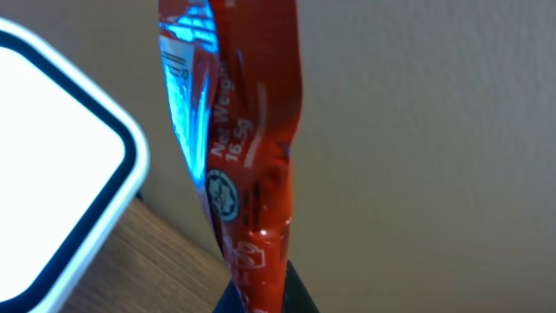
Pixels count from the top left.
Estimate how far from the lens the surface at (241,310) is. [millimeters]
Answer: 62 millimeters
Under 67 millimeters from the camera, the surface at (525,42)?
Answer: nope
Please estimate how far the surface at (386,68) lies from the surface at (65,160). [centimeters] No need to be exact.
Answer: 16 centimeters
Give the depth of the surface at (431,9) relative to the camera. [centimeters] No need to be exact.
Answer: 16 centimeters
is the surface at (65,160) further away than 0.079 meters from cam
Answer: yep
